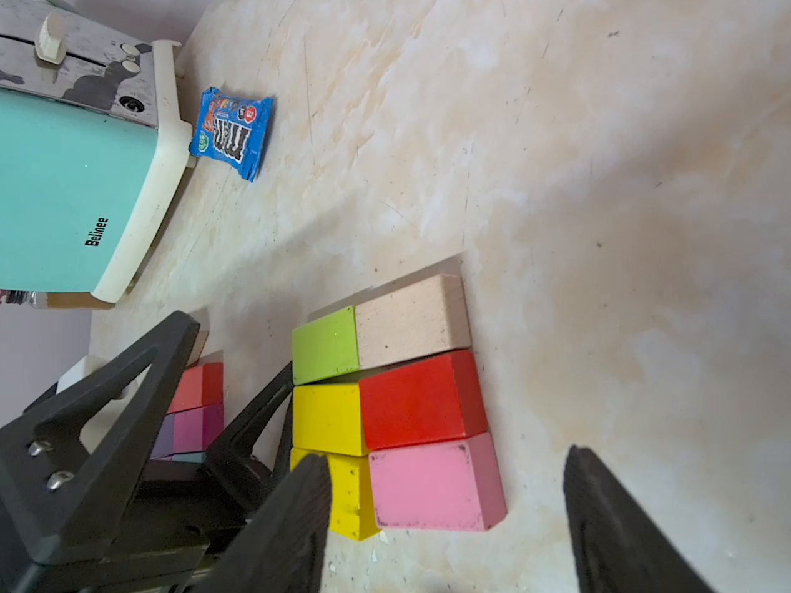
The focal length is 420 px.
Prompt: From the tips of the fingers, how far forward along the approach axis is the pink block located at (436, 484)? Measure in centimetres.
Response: Looks like 5 centimetres.

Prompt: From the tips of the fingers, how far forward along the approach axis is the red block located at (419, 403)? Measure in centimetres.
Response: Looks like 7 centimetres.

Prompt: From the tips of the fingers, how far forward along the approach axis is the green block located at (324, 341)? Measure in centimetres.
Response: Looks like 12 centimetres.

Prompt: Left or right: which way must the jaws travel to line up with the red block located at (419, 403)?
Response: Should be left.

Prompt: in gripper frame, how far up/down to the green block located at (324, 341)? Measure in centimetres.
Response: Move the gripper 6 centimetres down.

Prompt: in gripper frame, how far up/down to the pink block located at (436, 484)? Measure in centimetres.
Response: Move 7 centimetres down.

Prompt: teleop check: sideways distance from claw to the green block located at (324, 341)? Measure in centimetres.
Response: Should be 7 centimetres to the left.

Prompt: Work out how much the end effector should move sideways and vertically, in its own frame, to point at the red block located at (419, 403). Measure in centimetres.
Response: It's 1 centimetre to the left and 5 centimetres down.

